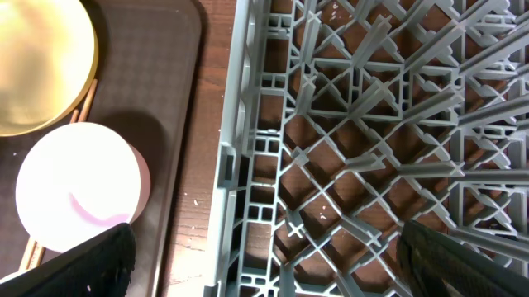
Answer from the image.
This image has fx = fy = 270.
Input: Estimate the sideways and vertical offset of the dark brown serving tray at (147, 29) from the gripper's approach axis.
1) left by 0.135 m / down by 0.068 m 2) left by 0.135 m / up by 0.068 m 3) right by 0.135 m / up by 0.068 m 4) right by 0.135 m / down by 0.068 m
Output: 2
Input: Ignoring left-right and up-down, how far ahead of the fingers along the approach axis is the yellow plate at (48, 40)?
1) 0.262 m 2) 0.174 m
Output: 1
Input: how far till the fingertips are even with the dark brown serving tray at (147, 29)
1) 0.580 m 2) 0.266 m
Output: 2
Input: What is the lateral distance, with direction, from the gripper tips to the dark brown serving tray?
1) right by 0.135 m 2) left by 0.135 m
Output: 2
